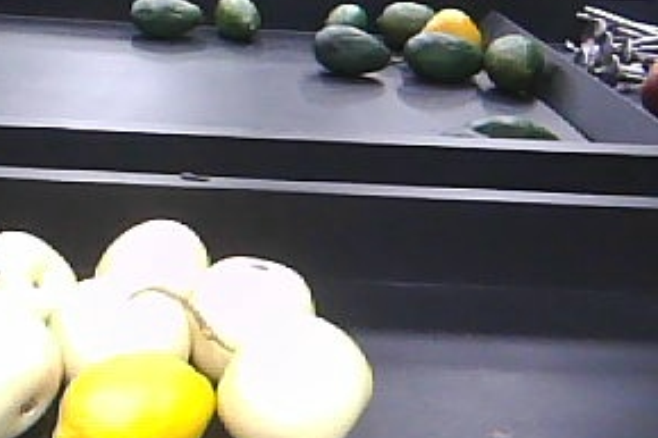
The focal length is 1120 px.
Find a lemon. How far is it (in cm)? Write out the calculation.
Pixel: (146, 402)
Endpoints: (52, 437), (210, 386)
Size in pixels = sqrt((210 - 52)**2 + (437 - 386)**2) = 166 px
Actual size ~ 8.8 cm
Distance = focal length * actual size / size in pixels = 1120 * 8.8 / 166 = 59.4 cm
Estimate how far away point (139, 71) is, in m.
1.341
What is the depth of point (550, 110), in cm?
128.0
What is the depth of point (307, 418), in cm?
58.1
